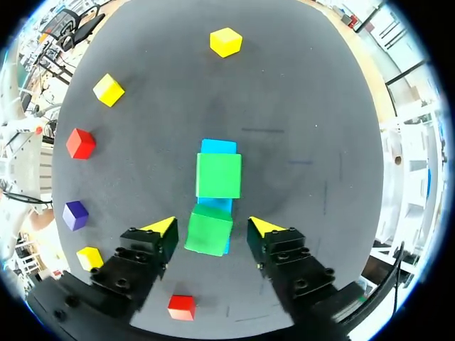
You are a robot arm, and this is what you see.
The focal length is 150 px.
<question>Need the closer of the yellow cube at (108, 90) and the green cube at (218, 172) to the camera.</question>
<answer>The green cube is in front.</answer>
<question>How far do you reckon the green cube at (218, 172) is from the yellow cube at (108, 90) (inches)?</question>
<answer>It's about 6.8 inches.</answer>
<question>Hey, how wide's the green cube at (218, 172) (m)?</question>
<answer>Best guess: 0.030 meters.</answer>
